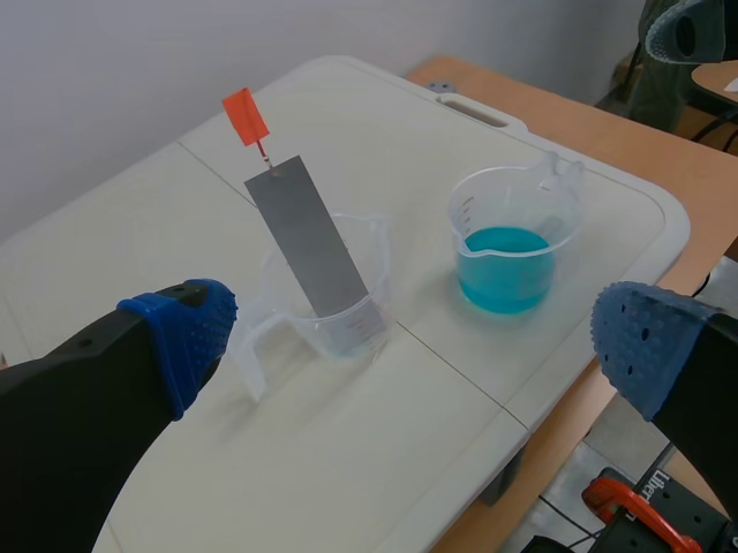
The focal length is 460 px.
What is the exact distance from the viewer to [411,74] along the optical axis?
103.6 cm

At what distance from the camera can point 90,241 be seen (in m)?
0.500

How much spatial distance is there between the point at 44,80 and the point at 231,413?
0.524 metres

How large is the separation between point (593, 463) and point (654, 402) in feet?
3.832

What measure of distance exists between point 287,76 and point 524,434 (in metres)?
0.579

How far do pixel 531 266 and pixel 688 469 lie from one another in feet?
1.101

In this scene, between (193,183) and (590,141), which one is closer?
(193,183)

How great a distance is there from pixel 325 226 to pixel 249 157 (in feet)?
0.867

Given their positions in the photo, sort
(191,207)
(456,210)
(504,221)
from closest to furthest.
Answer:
(456,210) < (504,221) < (191,207)

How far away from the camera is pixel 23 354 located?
0.414 metres

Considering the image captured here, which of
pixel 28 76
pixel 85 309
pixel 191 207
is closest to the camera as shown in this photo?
pixel 85 309

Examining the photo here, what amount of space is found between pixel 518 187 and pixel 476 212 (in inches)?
1.49

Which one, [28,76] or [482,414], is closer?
[482,414]

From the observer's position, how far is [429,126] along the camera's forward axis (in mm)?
537

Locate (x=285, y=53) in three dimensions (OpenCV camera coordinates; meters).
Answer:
(-0.152, -0.407, 0.787)

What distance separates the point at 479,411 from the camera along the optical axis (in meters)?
0.324

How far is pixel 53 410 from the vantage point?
66 mm

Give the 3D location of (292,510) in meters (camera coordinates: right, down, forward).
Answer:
(-0.054, 0.151, 0.301)

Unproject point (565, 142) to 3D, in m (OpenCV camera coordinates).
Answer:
(0.341, -0.254, 0.797)

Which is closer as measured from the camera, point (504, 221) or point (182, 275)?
point (504, 221)

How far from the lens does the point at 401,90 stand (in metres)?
0.593

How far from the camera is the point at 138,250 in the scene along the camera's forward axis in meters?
0.480

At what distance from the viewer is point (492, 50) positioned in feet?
3.920
